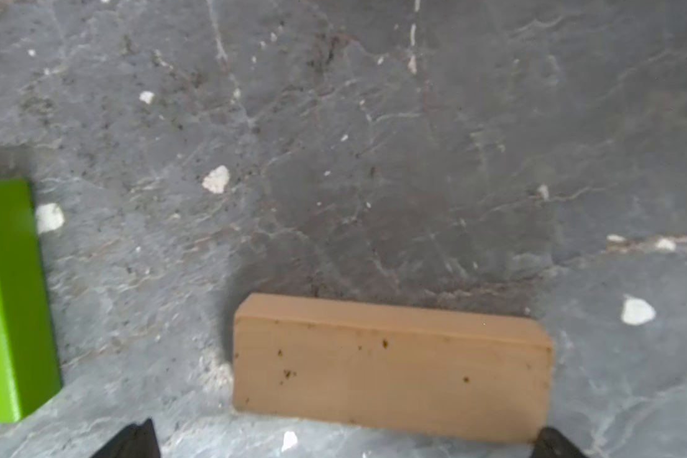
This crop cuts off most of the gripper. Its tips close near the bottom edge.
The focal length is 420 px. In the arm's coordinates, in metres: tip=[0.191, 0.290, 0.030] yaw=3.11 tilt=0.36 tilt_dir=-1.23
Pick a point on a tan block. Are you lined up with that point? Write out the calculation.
Tan block: pixel (391, 370)
Spot straight below the gripper: (340, 425)
Gap right in the picture: about 0.012 m
Gap up in the picture: about 0.013 m
Picture right, in the arm's axes = (cos(yaw), sin(yaw)) = (cos(3.11), sin(3.11)) = (-1.000, 0.032)
Picture up, in the arm's axes = (-sin(yaw), cos(yaw)) = (-0.032, -1.000)
Move = gap right * picture right + gap up * picture up = 0.012 * (-1.000, 0.032) + 0.013 * (-0.032, -1.000) = (-0.012, -0.013) m
Goal = tip + move = (0.191, 0.290) + (-0.012, -0.013) = (0.179, 0.277) m
Length of the move = sqrt((-0.012)^2 + (-0.013)^2) = 0.018 m
Lined up (within 0.02 m)? 0.018 < 0.02, so yes
